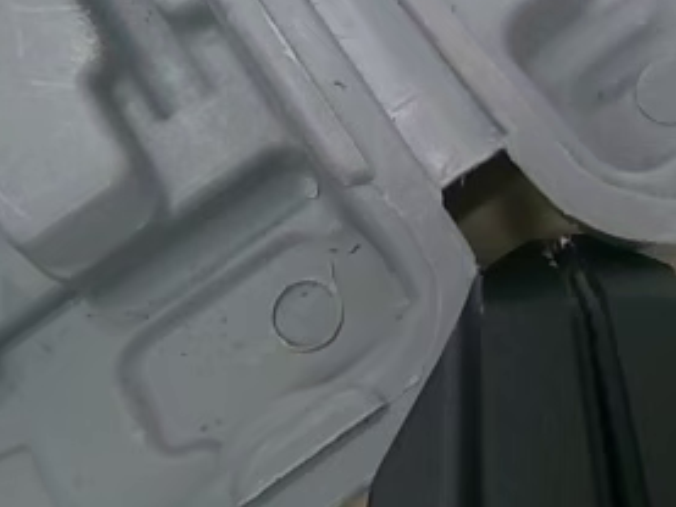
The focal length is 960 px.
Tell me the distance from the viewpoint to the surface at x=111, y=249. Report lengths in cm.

about 10.8 centimetres

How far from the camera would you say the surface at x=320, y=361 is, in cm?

about 10.2 centimetres

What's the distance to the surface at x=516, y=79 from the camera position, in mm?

about 89 millimetres

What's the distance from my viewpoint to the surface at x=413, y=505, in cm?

about 6.4 centimetres

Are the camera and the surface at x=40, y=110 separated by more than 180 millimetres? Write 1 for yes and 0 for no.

0

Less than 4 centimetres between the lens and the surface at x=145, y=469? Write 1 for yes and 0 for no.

0

